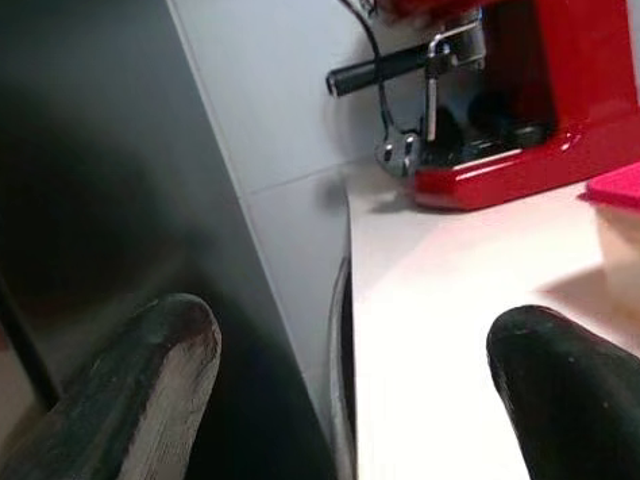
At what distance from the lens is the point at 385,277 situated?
0.428 meters

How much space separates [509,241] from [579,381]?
37.0 centimetres

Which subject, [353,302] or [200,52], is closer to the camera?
[353,302]

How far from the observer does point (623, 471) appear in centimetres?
6.3

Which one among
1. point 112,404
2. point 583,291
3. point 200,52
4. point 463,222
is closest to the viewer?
point 112,404

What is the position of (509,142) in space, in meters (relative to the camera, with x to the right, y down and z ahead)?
(0.186, -0.095, 0.540)

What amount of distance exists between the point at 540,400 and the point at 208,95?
733 millimetres

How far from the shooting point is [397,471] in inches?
8.42

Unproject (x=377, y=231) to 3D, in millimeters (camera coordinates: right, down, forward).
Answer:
(59, -8, 566)

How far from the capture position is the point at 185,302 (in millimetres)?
94

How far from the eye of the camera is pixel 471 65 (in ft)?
1.903

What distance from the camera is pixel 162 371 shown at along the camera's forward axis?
0.235 feet

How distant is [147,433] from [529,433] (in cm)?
6.1

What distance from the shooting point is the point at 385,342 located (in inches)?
12.59

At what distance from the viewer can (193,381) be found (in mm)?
88

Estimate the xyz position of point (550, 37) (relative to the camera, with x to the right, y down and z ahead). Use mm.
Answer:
(202, -178, 486)

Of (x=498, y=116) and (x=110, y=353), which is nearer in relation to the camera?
(x=110, y=353)

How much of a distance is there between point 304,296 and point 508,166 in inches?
15.74

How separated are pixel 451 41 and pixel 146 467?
1.904 feet

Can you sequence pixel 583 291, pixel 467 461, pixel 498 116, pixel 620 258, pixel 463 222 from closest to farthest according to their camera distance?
pixel 467 461 → pixel 620 258 → pixel 583 291 → pixel 463 222 → pixel 498 116

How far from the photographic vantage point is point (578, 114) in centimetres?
50.1

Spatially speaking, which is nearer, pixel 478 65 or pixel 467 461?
pixel 467 461

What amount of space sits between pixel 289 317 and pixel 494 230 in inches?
17.21
